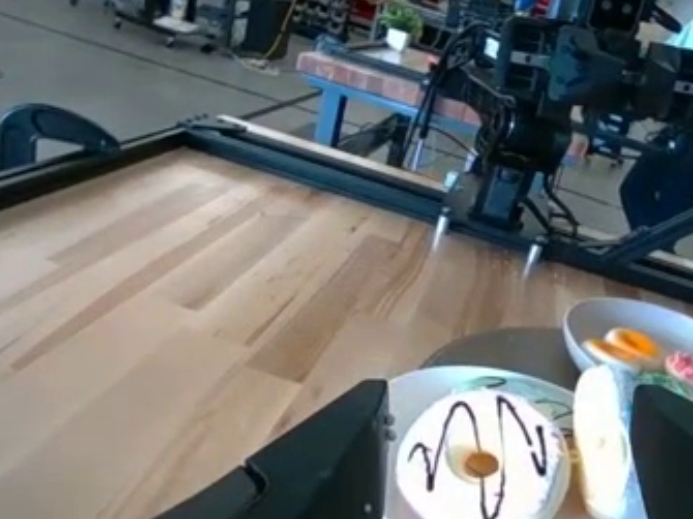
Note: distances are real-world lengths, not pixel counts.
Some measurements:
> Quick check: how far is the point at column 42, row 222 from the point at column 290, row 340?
About 23.1 centimeters
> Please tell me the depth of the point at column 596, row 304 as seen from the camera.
About 56.2 centimeters
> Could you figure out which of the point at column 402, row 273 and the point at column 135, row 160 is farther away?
The point at column 135, row 160
